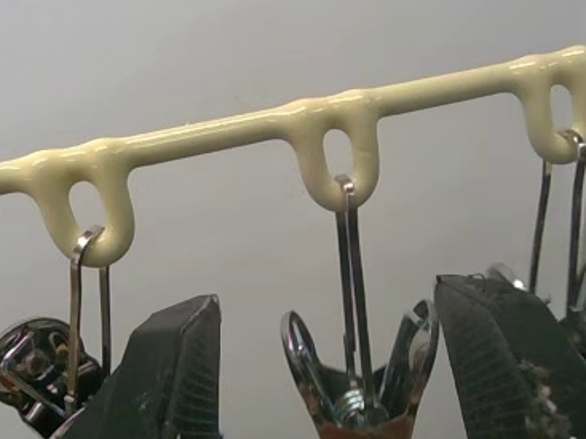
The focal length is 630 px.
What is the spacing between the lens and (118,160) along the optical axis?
13.9cm

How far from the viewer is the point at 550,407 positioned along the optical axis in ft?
0.218

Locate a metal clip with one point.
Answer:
[356, 403]

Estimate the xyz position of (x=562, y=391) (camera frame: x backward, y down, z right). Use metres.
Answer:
(-0.068, 0.019, 0.030)

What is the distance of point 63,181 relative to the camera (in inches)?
4.59

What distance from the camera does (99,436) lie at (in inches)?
2.62

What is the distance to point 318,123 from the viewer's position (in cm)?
12.8

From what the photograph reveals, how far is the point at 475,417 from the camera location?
0.085 metres

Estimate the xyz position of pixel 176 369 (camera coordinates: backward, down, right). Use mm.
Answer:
(-76, 19, -14)

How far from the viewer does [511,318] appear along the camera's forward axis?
81 millimetres

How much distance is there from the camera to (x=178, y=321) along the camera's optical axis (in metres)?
0.087
